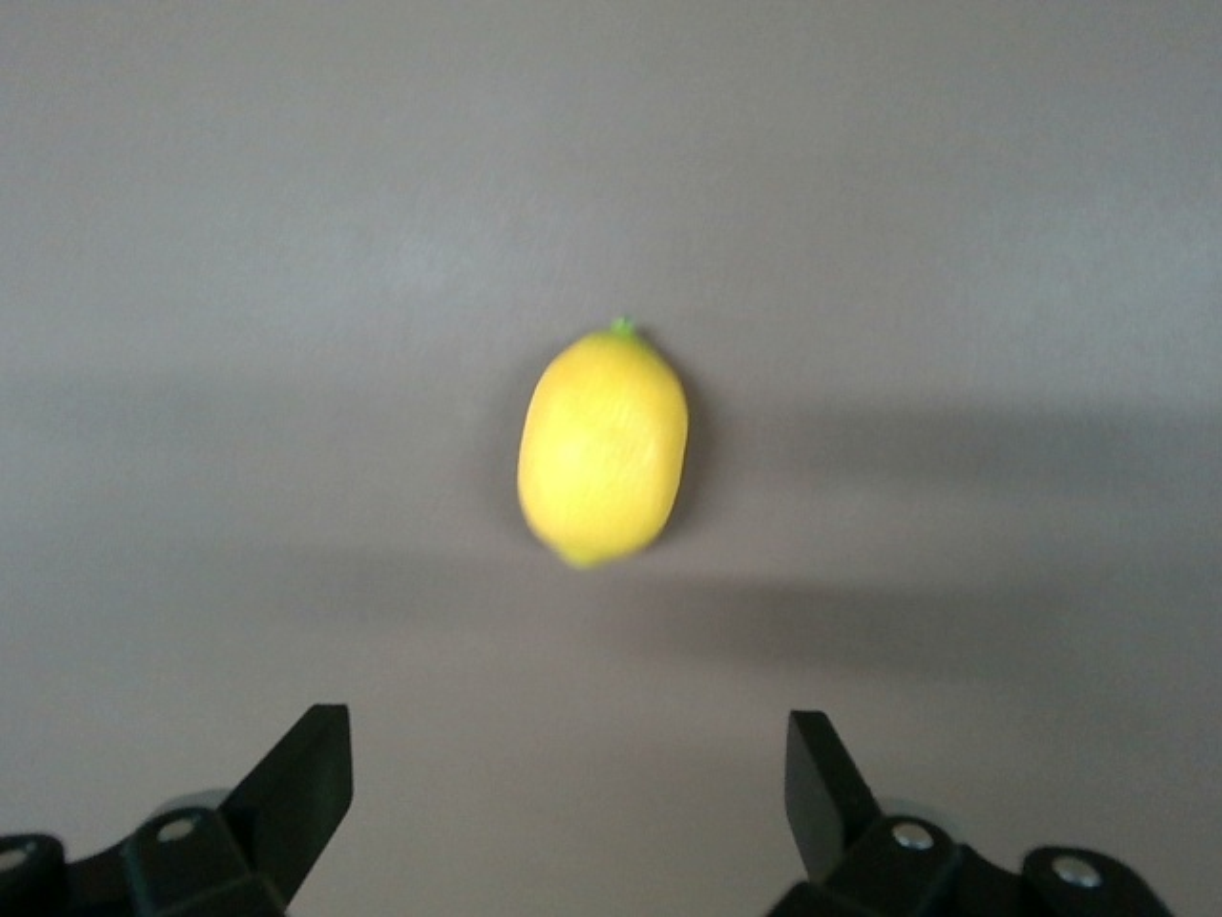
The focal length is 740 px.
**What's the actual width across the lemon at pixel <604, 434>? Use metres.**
Somewhere near 0.06 metres.

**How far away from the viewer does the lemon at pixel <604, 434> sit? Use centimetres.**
Depth: 26 centimetres.

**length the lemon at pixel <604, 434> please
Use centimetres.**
I'd guess 10 centimetres.

